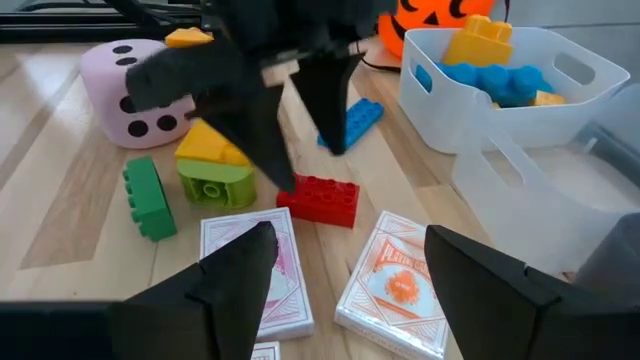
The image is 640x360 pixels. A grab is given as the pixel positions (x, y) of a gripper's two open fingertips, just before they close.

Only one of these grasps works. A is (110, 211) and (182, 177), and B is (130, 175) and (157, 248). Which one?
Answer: B

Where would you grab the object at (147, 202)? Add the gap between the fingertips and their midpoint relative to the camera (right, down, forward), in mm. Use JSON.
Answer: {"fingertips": [[124, 219], [182, 206]], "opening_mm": 43, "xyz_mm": [-131, 25, 255]}

